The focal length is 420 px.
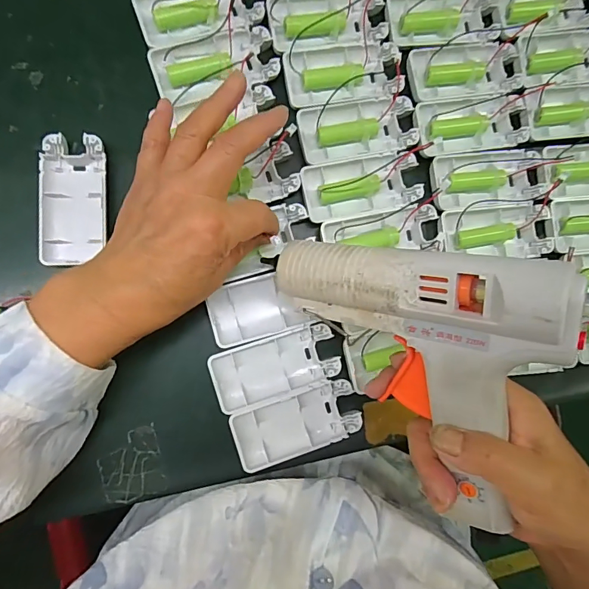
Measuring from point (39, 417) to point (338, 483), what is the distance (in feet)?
0.617

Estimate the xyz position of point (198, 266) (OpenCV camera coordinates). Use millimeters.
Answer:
(-57, -17, 249)

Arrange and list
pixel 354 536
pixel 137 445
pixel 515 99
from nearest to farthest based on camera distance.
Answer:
1. pixel 354 536
2. pixel 137 445
3. pixel 515 99

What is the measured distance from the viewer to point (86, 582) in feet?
0.675

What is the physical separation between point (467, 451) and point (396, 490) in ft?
0.533

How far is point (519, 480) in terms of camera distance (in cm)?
21.4

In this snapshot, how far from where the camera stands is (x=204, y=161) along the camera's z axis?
0.251 meters

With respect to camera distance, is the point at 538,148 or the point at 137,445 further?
the point at 538,148

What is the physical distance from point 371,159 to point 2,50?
0.291 m

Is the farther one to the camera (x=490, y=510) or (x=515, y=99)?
(x=515, y=99)

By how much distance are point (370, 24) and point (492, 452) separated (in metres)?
0.324

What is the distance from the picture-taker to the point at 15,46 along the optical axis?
0.317m

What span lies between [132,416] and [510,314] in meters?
0.264

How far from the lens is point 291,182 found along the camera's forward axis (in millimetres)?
324

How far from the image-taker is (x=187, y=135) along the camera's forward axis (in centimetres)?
24.7

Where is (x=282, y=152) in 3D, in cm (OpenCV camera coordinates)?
(-0.9, -11.0, 32.4)

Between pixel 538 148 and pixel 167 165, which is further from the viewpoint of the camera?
pixel 538 148

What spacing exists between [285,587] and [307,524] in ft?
0.116

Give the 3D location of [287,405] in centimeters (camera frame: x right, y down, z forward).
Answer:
(-0.5, 8.6, 32.8)

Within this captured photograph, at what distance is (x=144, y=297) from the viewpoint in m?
0.245

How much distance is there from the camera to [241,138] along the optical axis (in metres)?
0.252

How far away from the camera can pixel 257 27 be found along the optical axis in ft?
1.067

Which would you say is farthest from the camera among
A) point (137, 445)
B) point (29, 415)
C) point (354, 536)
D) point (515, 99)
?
point (515, 99)
